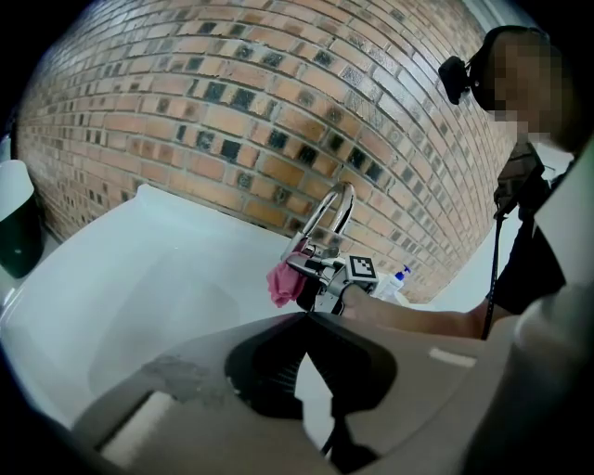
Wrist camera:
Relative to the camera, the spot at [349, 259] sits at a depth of 27.8 cm.
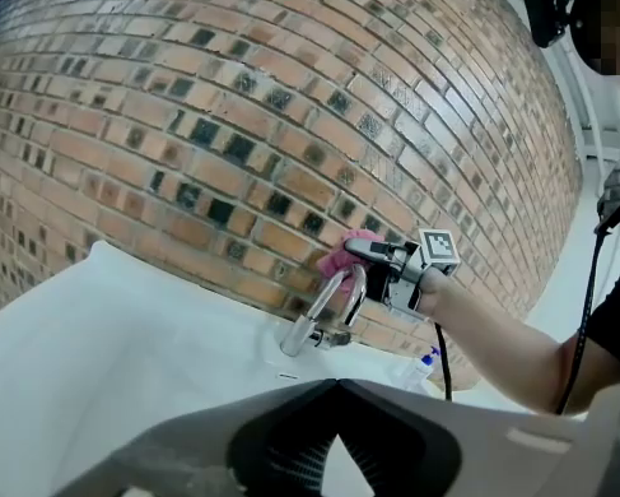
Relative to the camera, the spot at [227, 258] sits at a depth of 39.8 cm.
